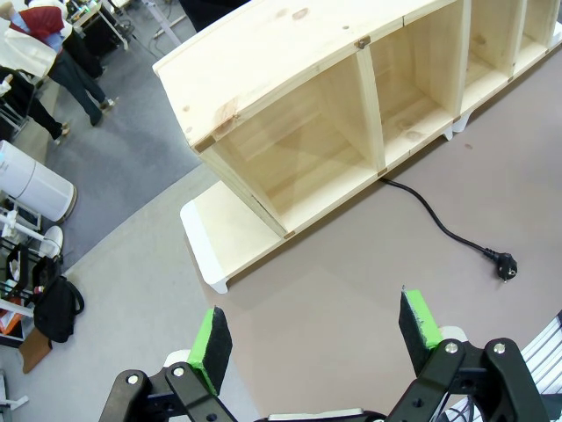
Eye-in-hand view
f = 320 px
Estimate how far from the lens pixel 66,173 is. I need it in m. 2.056 m
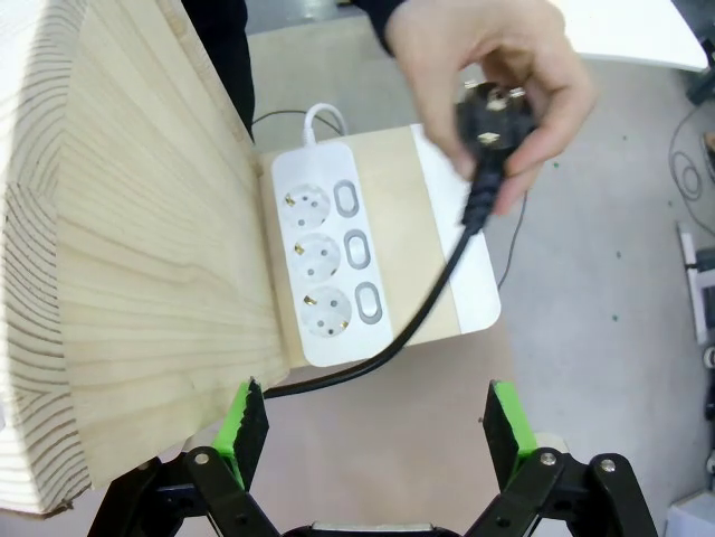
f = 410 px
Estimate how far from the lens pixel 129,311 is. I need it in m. 0.100 m
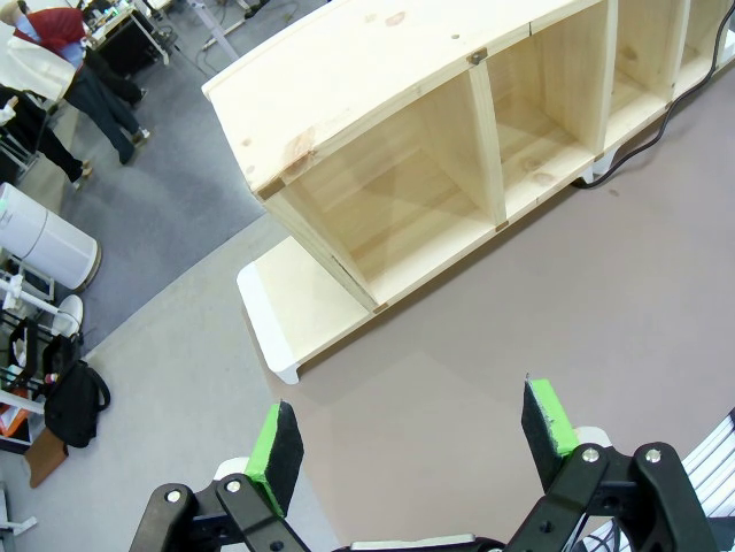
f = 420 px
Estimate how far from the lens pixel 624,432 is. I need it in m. 0.447 m
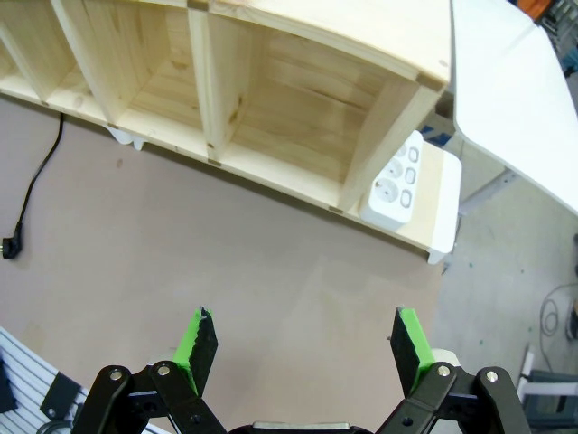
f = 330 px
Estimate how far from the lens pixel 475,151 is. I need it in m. 1.863 m
